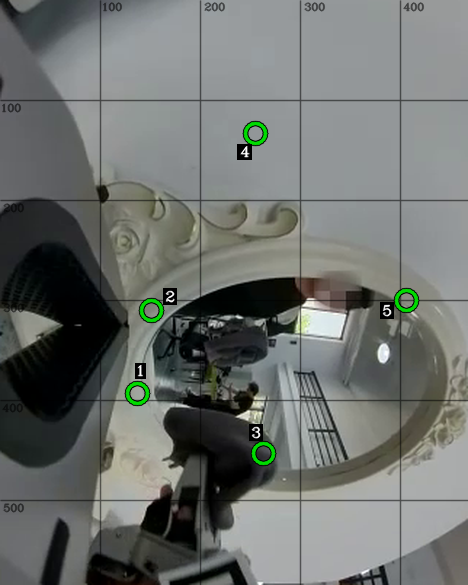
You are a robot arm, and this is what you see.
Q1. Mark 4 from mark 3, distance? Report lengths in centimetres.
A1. Roughly 36.3 centimeters in a straight line.

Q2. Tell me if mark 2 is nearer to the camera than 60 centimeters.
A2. Yes

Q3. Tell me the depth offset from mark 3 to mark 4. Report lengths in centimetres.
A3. About 6.7 centimeters.

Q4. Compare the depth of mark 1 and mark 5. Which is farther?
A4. Mark 1 is farther.

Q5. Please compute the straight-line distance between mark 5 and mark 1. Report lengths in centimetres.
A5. Estimated: 47.3 centimeters.

